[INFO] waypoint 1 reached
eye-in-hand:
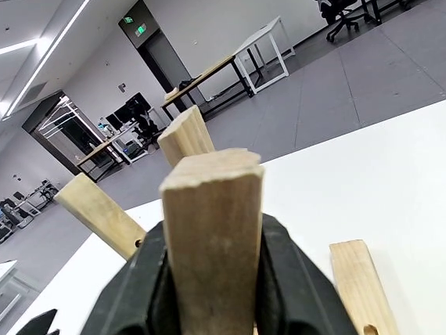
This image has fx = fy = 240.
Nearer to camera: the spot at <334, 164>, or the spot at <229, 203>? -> The spot at <229, 203>.
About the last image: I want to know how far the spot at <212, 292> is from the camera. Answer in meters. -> About 0.062 metres.
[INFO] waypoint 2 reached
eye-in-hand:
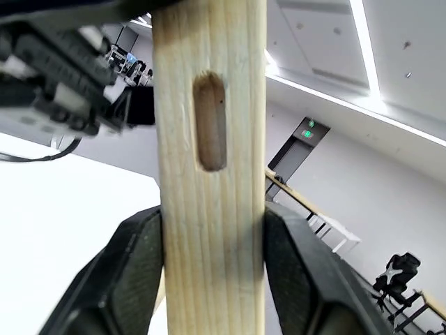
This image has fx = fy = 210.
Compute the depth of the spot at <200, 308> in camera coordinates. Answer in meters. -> About 0.087 metres.
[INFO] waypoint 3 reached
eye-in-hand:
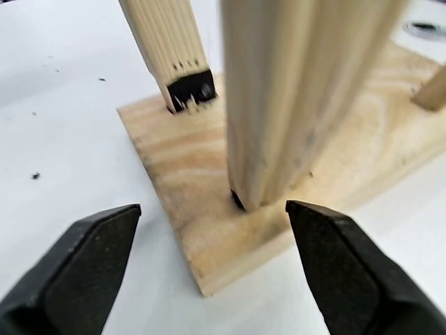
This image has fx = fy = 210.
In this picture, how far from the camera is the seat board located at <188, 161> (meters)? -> About 0.123 metres.
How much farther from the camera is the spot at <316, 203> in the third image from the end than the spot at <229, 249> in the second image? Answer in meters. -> 0.261 metres.
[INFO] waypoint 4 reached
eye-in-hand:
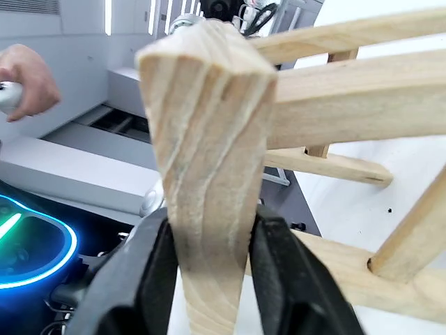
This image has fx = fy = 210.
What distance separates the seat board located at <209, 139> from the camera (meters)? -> About 0.061 metres.
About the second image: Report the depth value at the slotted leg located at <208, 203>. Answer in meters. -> About 0.080 metres.
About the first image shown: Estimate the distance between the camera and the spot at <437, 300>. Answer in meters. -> About 0.180 metres.
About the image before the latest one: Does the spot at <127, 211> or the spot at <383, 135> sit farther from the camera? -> The spot at <383, 135>.
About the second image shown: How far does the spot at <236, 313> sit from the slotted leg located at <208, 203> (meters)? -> About 0.047 metres.
